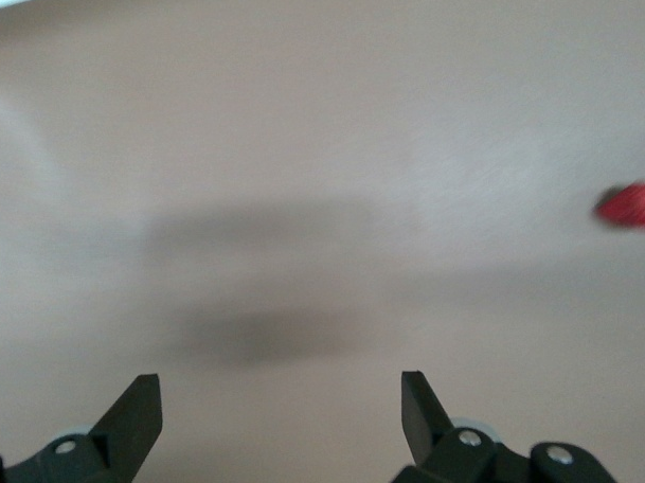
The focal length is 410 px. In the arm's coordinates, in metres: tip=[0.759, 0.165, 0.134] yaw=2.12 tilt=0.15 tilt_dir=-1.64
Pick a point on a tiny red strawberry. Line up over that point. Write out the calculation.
Tiny red strawberry: pixel (624, 203)
Where the gripper would land: (314, 305)
Offset right in the picture ≈ 0.202 m
Offset up in the picture ≈ 0.070 m
Picture right, in the arm's axes = (cos(yaw), sin(yaw)) = (cos(2.12), sin(2.12)) = (-0.522, 0.853)
Picture up, in the arm's axes = (-sin(yaw), cos(yaw)) = (-0.853, -0.522)
Move = offset right * picture right + offset up * picture up = 0.202 * (-0.522, 0.853) + 0.070 * (-0.853, -0.522) = (-0.165, 0.136) m
New position = tip + move = (0.759, 0.165) + (-0.165, 0.136) = (0.594, 0.301) m
Length of the move = sqrt((-0.165)^2 + 0.136^2) = 0.214 m
Lined up before the move (within 0.02 m)? 0.214 >= 0.02, so no
